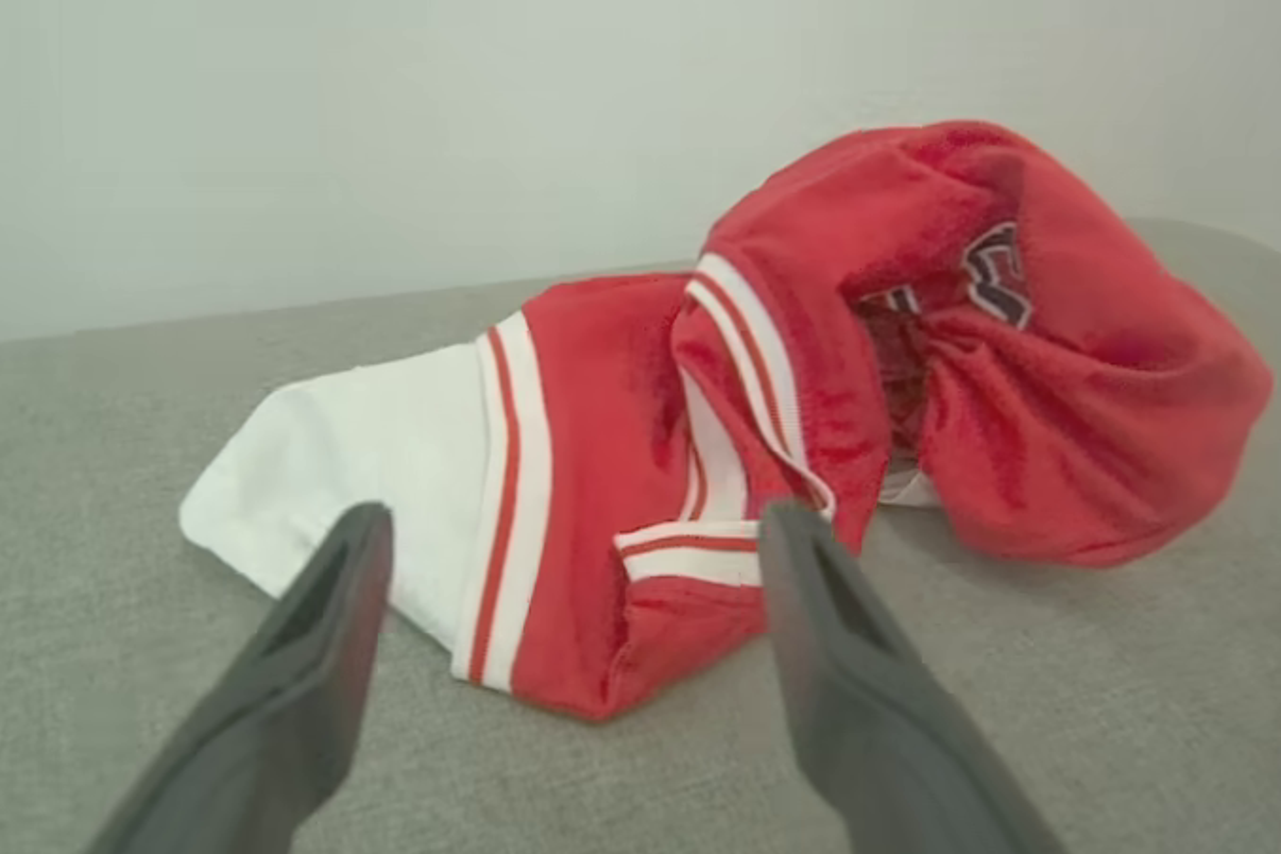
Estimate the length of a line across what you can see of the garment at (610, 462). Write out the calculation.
True span ~ 25.2 cm
Endpoints: (243, 573), (1187, 288)
Span in the image = sqrt((1187 - 243)**2 + (573 - 288)**2) = 986 px
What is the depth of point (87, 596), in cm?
24.3
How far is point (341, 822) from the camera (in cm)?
19.6
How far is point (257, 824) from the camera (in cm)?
7.6
